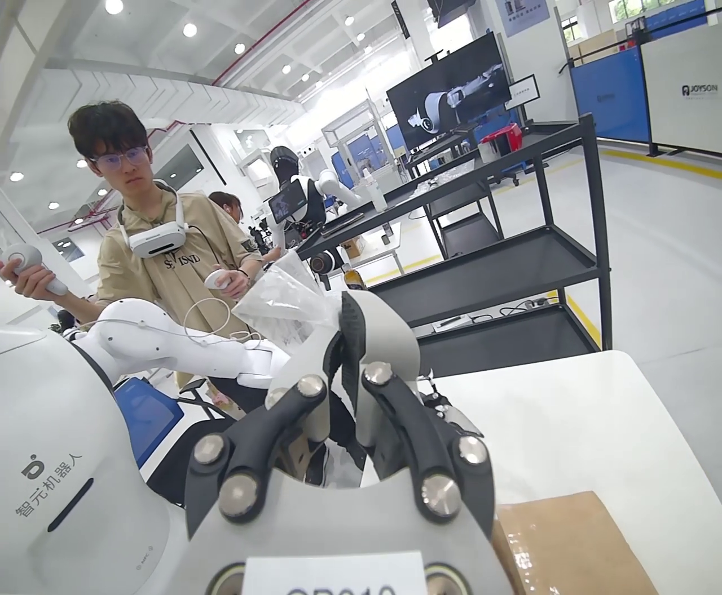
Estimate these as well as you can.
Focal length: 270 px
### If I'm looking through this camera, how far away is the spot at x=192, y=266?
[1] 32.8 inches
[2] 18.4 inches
1

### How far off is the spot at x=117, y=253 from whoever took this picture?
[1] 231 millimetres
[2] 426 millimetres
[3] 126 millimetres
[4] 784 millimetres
4

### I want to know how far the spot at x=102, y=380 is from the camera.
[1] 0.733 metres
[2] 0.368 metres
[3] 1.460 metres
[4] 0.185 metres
2

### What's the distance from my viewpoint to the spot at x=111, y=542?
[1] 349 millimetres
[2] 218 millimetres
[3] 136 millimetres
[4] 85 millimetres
1

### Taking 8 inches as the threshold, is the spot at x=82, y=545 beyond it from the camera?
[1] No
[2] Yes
2

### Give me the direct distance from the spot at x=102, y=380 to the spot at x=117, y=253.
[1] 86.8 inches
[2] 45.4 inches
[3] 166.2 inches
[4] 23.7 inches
4

